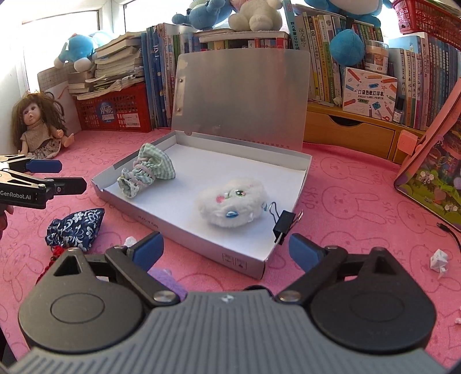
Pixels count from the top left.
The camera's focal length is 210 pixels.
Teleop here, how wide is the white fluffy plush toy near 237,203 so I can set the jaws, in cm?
5.3 centimeters
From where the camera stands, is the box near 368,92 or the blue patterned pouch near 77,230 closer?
the blue patterned pouch
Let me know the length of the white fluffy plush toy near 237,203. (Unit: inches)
3.2 inches
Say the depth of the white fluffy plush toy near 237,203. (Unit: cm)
23.5 centimeters
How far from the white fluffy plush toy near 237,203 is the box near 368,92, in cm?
34.8 centimeters
